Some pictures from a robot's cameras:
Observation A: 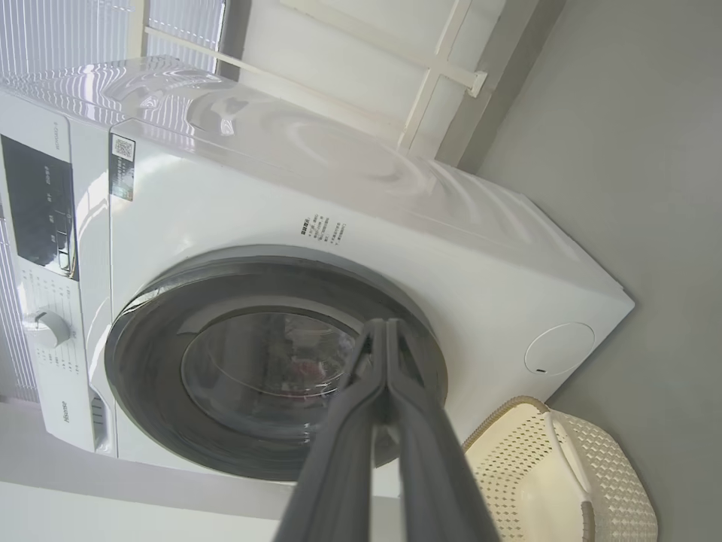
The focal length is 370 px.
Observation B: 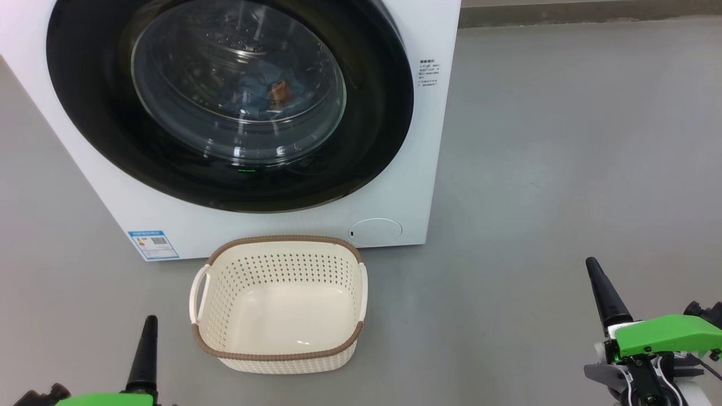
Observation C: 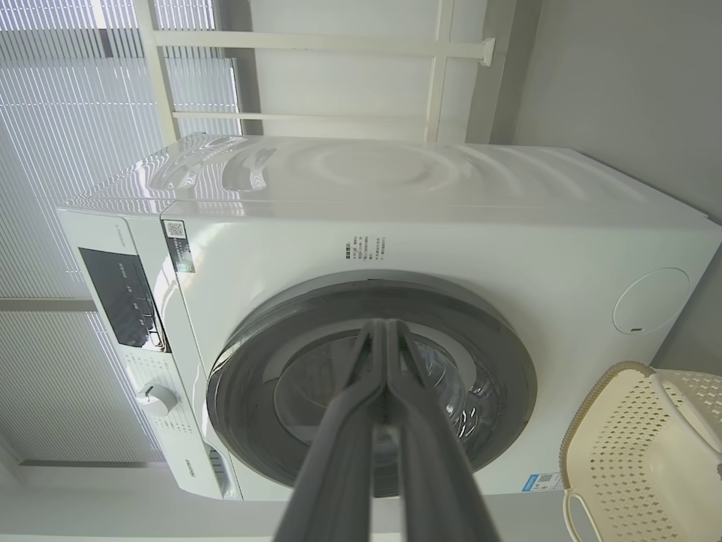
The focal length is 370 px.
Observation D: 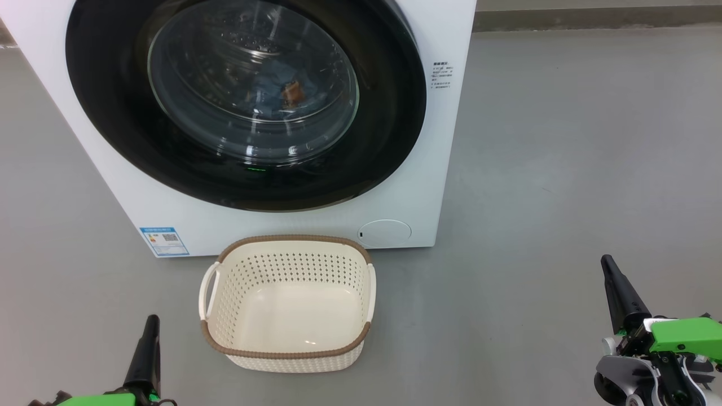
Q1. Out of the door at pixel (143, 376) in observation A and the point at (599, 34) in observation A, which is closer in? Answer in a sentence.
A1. The door at pixel (143, 376) in observation A is nearer the lens.

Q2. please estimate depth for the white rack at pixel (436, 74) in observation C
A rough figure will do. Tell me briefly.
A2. Approximately 0.98 metres.

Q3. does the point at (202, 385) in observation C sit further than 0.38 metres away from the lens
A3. Yes.

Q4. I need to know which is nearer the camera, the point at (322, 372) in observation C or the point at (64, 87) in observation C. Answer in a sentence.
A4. The point at (322, 372) in observation C is closest.

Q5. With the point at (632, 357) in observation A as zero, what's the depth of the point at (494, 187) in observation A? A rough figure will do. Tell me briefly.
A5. Around 0.24 metres, I think.

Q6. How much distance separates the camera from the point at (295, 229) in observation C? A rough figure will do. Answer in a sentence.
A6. It's 0.40 metres away.

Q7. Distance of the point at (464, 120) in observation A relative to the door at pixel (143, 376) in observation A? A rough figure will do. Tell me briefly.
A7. ~0.99 metres

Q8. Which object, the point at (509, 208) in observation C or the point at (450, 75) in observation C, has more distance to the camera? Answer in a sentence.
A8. The point at (450, 75) in observation C is the farther one.

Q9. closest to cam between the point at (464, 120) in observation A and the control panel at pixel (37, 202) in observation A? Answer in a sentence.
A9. It's the control panel at pixel (37, 202) in observation A.

